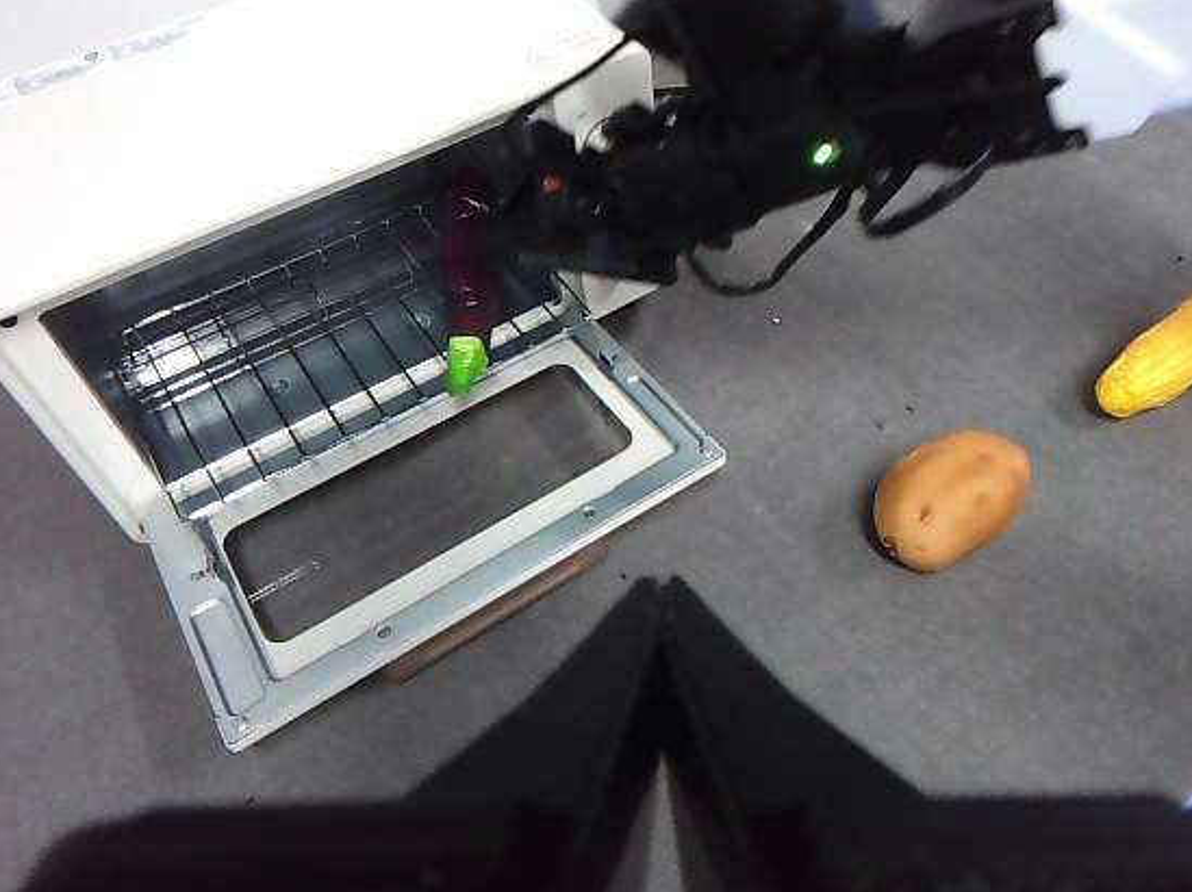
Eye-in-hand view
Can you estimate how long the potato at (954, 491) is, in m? 0.091 meters
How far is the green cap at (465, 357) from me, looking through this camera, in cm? 53.7 centimeters
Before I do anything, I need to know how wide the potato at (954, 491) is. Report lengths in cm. 6.0 centimeters
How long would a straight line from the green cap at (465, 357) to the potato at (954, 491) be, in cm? 27.1 centimeters
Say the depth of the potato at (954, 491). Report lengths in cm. 51.9 centimeters
